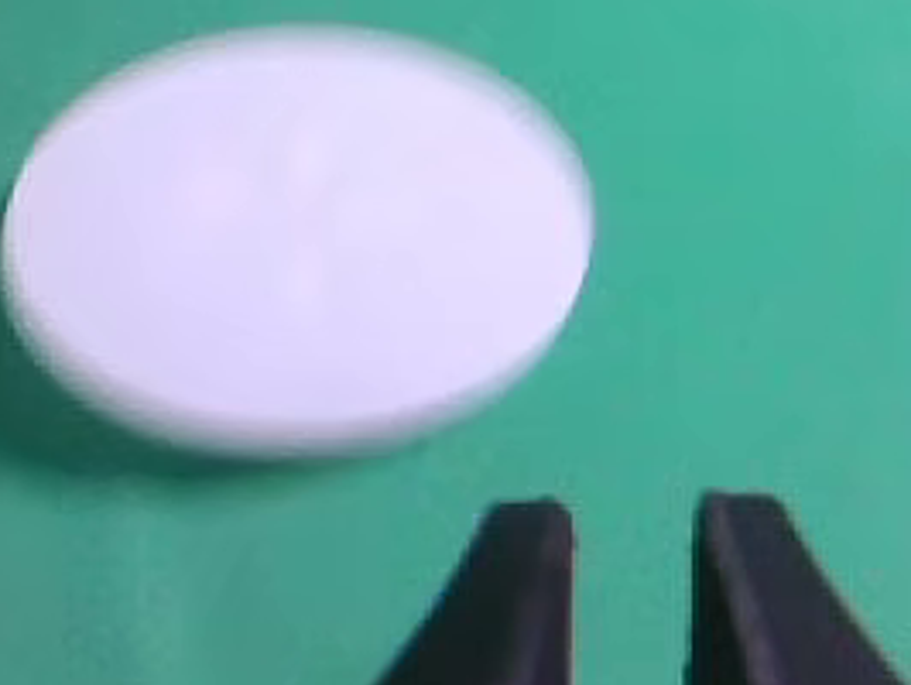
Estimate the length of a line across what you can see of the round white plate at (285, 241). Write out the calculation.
Actual size ≈ 11.6 cm
Opposite edges: (1, 241), (590, 241)
Apparent size = 590 − 1 = 589 px
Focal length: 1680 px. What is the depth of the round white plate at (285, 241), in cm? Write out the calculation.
Distance = focal length × actual size / apparent size = 1680 × 11.6 / 589 = 33.1 cm
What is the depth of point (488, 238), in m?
0.343
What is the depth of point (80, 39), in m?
0.414
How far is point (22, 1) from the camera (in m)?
0.427
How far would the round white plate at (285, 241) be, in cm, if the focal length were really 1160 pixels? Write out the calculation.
Distance = focal length × actual size / apparent size = 1160 × 11.6 / 589 = 22.8 cm
